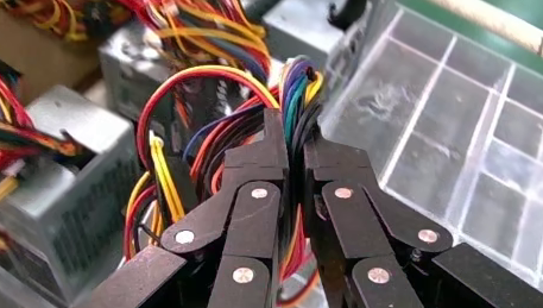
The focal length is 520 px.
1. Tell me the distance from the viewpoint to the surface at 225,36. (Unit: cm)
29.8
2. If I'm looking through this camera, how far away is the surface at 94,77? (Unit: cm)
44.5
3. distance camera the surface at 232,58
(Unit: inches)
11.9
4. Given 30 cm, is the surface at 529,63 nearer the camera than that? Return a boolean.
False
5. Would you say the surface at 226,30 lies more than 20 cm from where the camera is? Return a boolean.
True
